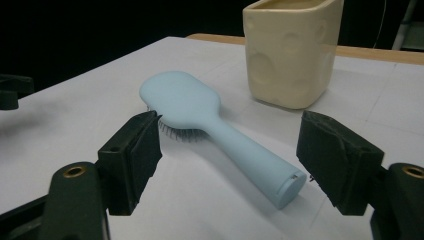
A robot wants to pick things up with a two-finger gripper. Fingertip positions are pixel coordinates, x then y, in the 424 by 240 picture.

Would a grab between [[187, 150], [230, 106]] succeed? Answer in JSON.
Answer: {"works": true}

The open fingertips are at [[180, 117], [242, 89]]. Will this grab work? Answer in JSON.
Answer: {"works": false, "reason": "finger_hits_object"}

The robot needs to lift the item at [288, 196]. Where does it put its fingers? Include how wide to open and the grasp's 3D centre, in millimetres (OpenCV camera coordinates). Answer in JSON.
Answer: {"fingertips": [[163, 145], [231, 107]], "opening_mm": 89, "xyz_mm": [-13, 6, 237]}

